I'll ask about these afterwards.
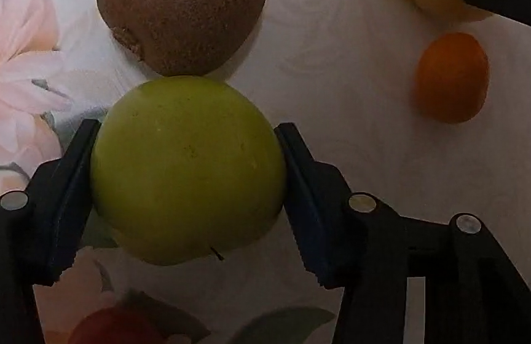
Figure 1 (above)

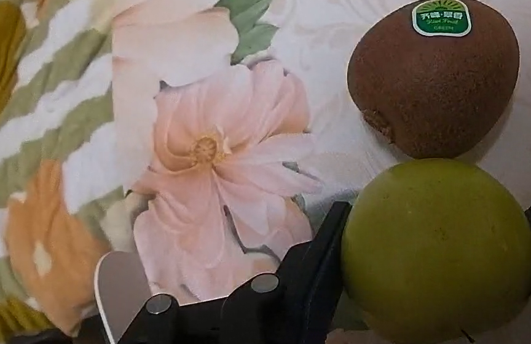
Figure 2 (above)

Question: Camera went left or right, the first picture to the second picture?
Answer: left

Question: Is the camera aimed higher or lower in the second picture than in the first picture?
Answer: higher

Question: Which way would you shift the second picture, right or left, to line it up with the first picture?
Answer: left

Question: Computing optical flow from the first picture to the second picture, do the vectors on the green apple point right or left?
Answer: right

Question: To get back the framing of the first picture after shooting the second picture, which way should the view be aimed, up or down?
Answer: down

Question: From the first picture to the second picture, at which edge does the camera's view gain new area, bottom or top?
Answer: top

